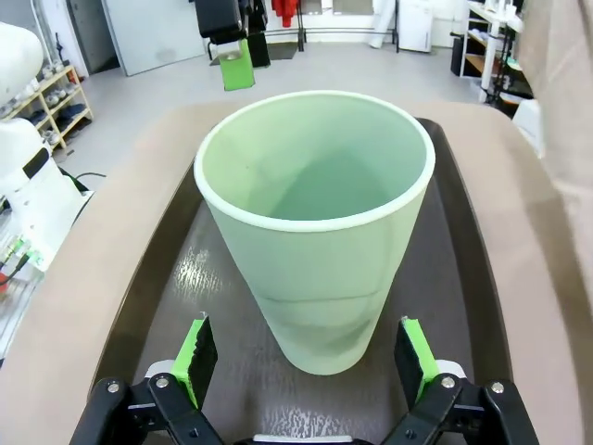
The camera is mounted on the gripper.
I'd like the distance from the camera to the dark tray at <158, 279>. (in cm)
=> The camera is 27.2 centimetres from the dark tray at <158, 279>.
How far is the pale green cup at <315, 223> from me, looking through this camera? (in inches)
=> I'd say 3.8 inches.
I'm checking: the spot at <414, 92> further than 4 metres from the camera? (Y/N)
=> N
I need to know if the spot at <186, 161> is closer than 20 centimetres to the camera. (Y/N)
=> N
